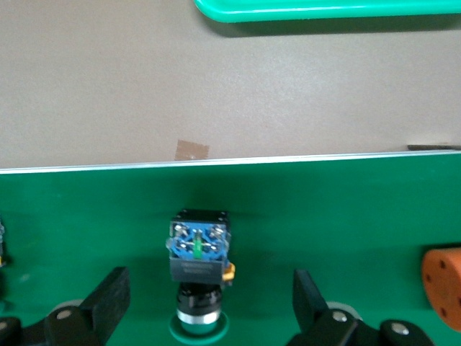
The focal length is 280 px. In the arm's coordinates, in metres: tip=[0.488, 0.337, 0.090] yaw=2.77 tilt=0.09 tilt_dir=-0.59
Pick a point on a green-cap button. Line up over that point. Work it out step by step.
Green-cap button: pixel (199, 277)
Spot straight below the gripper: (214, 272)
Error right in the picture ≈ -0.008 m
Error up in the picture ≈ -0.003 m
Picture right, in the arm's axes = (cos(yaw), sin(yaw)) = (cos(2.77), sin(2.77)) = (-0.932, 0.363)
Picture up, in the arm's axes = (-sin(yaw), cos(yaw)) = (-0.363, -0.932)
Move = error right · picture right + error up · picture up = -0.008 · (-0.932, 0.363) + (-0.003) · (-0.363, -0.932) = (0.009, 0.000) m
Goal = tip + move = (0.488, 0.337) + (0.009, 0.000) = (0.497, 0.337) m
Distance to move = √(0.009² + 0.000²) = 0.009 m
Lined up already (within 0.02 m)? 0.009 < 0.02, so yes
